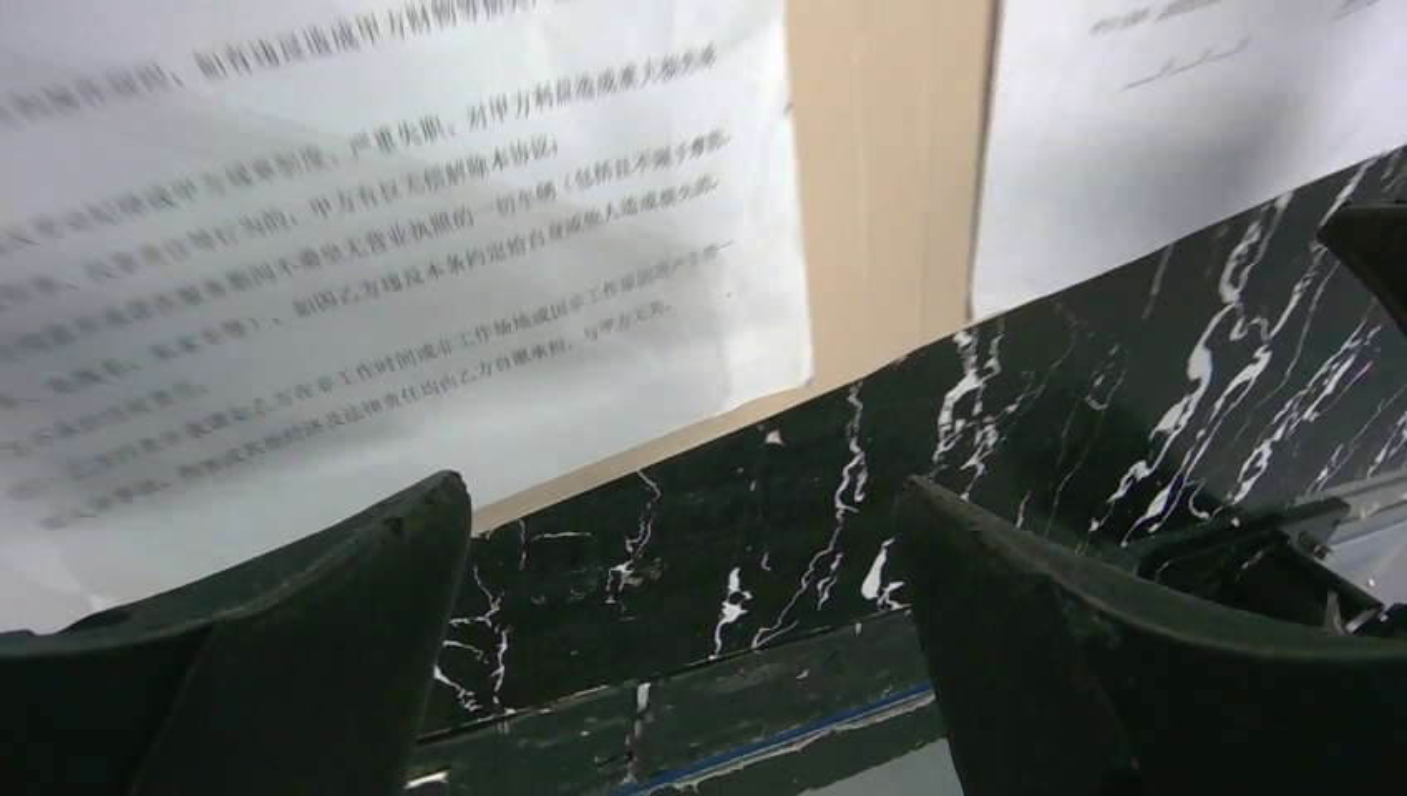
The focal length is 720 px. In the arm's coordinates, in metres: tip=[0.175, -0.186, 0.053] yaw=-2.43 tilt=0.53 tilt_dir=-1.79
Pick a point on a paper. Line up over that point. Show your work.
Paper: at (402, 231)
Spot straight below the gripper: (610, 394)
Error right in the picture ≈ -0.041 m
Error up in the picture ≈ 0.049 m
Picture right, in the arm's axes = (cos(yaw), sin(yaw)) = (cos(-2.43), sin(-2.43)) = (-0.757, -0.653)
Picture up, in the arm's axes = (-sin(yaw), cos(yaw)) = (0.653, -0.757)
Move = error right × picture right + error up × picture up = -0.041 × (-0.757, -0.653) + 0.049 × (0.653, -0.757) = (0.063, -0.010) m
Target = tip + move = (0.175, -0.186) + (0.063, -0.010) = (0.238, -0.196) m
Length of the move = √(0.063² + (-0.010)²) = 0.064 m
Lined up already (within 0.02 m)? 0.064 ≥ 0.02, so no
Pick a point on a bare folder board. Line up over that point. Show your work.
Bare folder board: at (891, 57)
Spot straight below the gripper: (610, 394)
Error right in the picture ≈ 0.071 m
Error up in the picture ≈ 0.075 m
Picture right, in the arm's axes = (cos(yaw), sin(yaw)) = (cos(-2.43), sin(-2.43)) = (-0.757, -0.653)
Picture up, in the arm's axes = (-sin(yaw), cos(yaw)) = (0.653, -0.757)
Move = error right × picture right + error up × picture up = 0.071 × (-0.757, -0.653) + 0.075 × (0.653, -0.757) = (-0.005, -0.103) m
Target = tip + move = (0.175, -0.186) + (-0.005, -0.103) = (0.170, -0.289) m
Length of the move = √((-0.005)² + (-0.103)²) = 0.103 m
Lined up already (within 0.02 m)? 0.103 ≥ 0.02, so no
